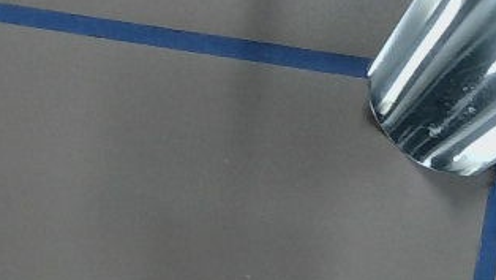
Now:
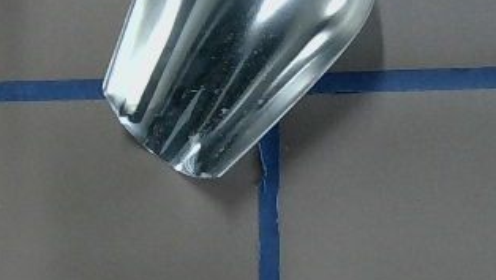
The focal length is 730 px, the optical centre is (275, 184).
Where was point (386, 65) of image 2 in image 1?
out of view
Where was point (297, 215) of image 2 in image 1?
out of view
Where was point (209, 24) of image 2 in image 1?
[485, 24]
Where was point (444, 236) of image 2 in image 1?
out of view
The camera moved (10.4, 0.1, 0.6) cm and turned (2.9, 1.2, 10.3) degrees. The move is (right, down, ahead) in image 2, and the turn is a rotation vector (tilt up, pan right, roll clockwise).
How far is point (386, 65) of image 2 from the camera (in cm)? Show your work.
In image 1: out of view, so can't triangulate
Depth by eye ≈ 33.9 cm
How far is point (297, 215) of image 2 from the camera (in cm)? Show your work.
In image 1: out of view, so can't triangulate
Depth by eye ≈ 34.2 cm
